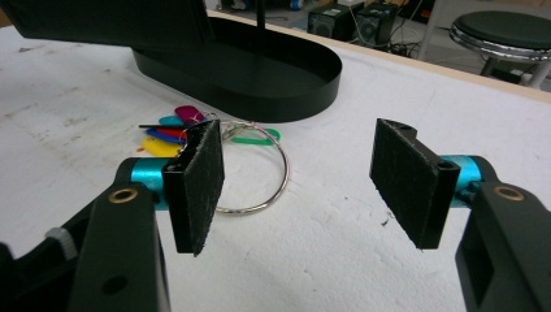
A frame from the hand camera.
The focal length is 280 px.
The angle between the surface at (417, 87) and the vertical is 90°.
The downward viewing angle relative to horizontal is 42°.
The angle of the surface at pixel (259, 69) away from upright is 89°.
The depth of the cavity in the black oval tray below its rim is 2.8 cm.
